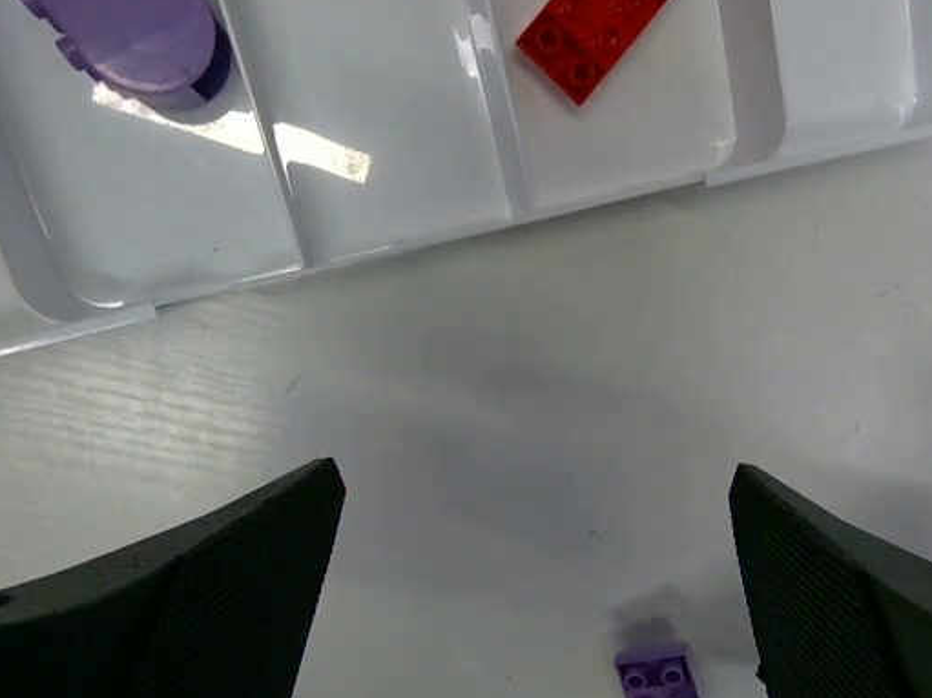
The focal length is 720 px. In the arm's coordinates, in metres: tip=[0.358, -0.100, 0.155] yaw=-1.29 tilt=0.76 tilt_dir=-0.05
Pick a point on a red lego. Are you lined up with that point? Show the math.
Red lego: at (600, 22)
Where the gripper would land if lowered straight down: (442, 374)
Error right in the image: about 0.054 m
Error up in the image: about 0.129 m
Image right, in the arm's axes = (cos(yaw), sin(yaw)) = (cos(-1.29), sin(-1.29)) = (0.277, -0.961)
Image up, in the arm's axes = (-sin(yaw), cos(yaw)) = (0.961, 0.277)
Move = error right * image right + error up * image up = 0.054 * (0.277, -0.961) + 0.129 * (0.961, 0.277) = (0.139, -0.016) m
New position = tip + move = (0.358, -0.100) + (0.139, -0.016) = (0.497, -0.116) m
Length of the move = sqrt(0.139^2 + (-0.016)^2) = 0.140 m
Lined up (within 0.02 m)? 0.140 >= 0.02, so no
